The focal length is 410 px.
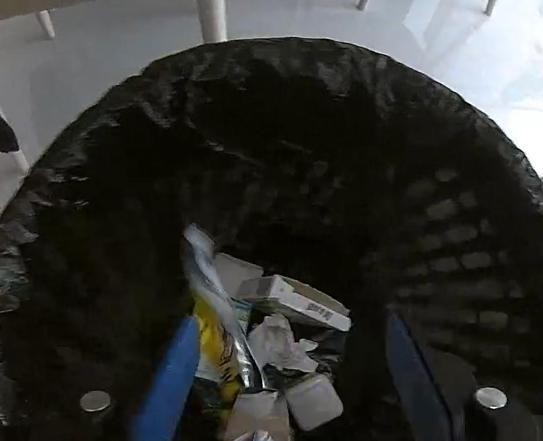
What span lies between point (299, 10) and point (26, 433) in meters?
1.004

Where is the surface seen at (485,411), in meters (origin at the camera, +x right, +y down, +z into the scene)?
(0.040, 0.036, 0.064)

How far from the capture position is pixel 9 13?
1.119 ft

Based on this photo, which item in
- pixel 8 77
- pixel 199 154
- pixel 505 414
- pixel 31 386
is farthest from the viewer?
pixel 8 77

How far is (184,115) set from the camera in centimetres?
18.9

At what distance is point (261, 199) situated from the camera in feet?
0.932

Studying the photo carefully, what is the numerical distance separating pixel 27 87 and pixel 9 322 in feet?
2.798

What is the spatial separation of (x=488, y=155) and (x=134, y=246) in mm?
203

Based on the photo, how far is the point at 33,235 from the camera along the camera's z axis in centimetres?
16.1

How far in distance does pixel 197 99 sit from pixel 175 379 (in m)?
0.135

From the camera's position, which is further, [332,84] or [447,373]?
[332,84]

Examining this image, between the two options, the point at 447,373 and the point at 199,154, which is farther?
the point at 199,154

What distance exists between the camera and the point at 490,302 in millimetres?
213

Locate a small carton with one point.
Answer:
(295,296)

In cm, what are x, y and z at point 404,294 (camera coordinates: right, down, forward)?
(10.2, 5.7, 30.0)

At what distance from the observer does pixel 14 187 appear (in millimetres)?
713

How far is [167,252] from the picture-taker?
27.2 centimetres

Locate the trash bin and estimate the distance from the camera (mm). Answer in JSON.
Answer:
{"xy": [282, 159], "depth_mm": 242}

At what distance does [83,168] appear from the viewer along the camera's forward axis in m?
0.173
